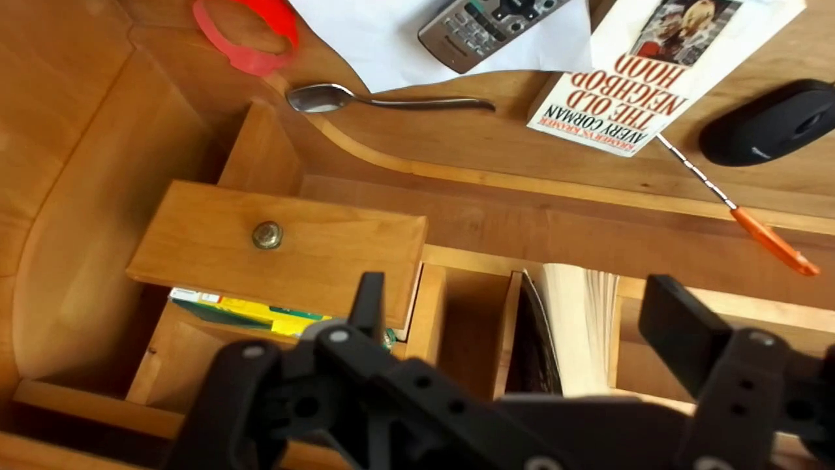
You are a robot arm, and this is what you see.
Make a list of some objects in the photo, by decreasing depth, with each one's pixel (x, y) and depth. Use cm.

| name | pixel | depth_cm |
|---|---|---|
| silver metal spoon | [322, 98] | 47.2 |
| orange handled tool | [764, 234] | 44.0 |
| red plastic band | [212, 34] | 42.3 |
| white paper sheet | [378, 38] | 39.5 |
| black computer mouse | [770, 127] | 37.2 |
| wooden drawer | [199, 237] | 35.0 |
| gray remote control | [465, 32] | 34.5 |
| white paperback book | [652, 60] | 34.4 |
| white paperback book | [578, 303] | 34.3 |

